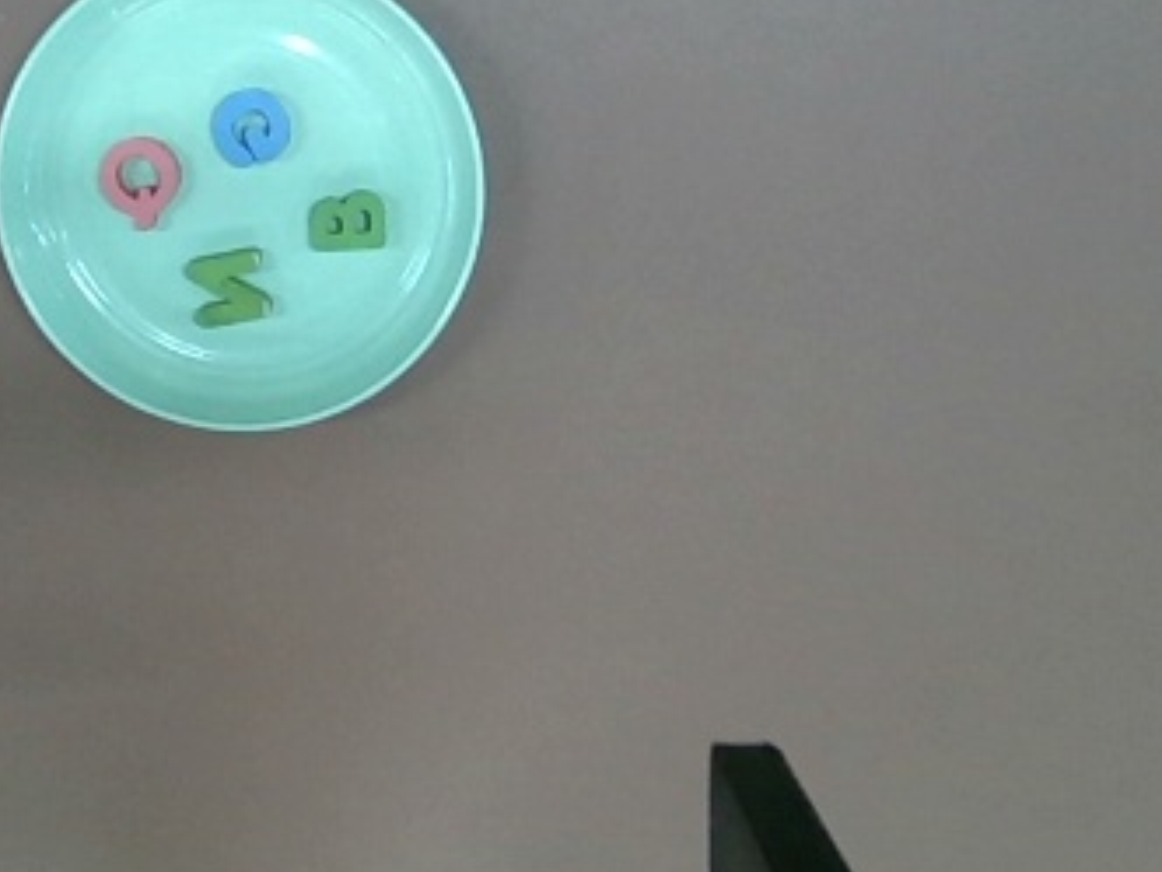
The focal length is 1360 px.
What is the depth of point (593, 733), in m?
0.621
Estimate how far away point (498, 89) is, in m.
0.562
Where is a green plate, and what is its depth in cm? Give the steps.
Position in the image: (239, 166)
Edges: (65, 14), (412, 361)
Apparent size = √((412 − 65)² + (361 − 14)²) = 491 px
Actual size ≈ 19.7 cm
Distance from the camera = focal length × actual size / apparent size = 1360 × 19.7 / 491 = 54.6 cm
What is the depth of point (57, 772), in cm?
62.4
